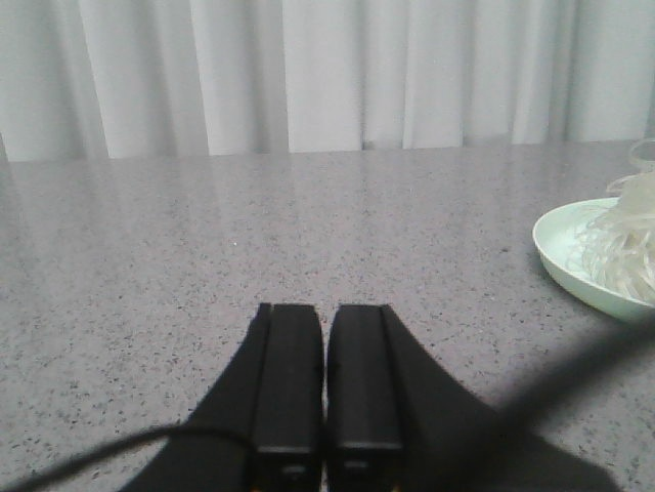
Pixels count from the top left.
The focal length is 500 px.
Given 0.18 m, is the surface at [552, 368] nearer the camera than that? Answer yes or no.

No

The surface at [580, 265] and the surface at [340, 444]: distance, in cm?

30.2 cm

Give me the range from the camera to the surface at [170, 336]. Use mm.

293 mm

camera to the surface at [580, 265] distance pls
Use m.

0.330 m

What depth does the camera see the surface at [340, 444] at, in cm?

7.5 cm

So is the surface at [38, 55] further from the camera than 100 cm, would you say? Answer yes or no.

No

